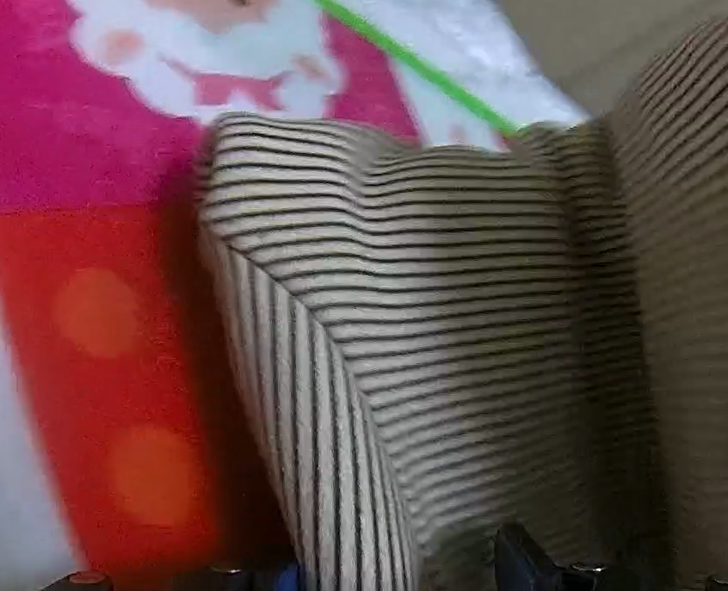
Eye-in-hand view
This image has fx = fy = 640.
[INFO] the surface at <486, 14> depth (from camera) (inches): 17
[INFO] the surface at <433, 41> vs the surface at <298, 382> nearer: surface at <298, 382>
[INFO] the surface at <231, 72> depth from viewpoint (inches): 8
[INFO] Distance (the surface at <18, 261>, the surface at <325, 98>) (inches): 6
